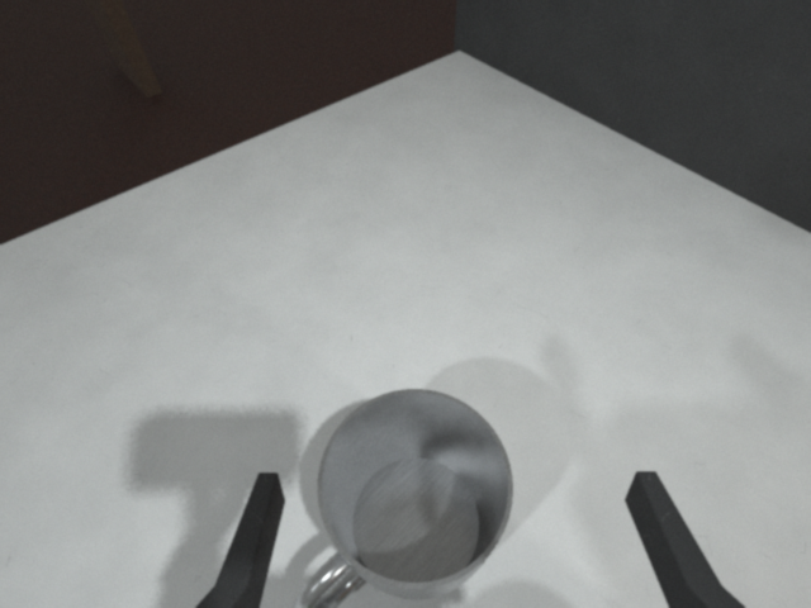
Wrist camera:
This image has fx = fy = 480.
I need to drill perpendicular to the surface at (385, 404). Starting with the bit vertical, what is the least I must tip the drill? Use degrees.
89
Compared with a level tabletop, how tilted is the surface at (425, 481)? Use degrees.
0
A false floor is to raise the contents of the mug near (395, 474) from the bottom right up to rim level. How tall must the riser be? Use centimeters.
8.9
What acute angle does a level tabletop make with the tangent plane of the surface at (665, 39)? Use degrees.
90
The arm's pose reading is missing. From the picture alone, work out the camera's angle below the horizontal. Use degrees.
53
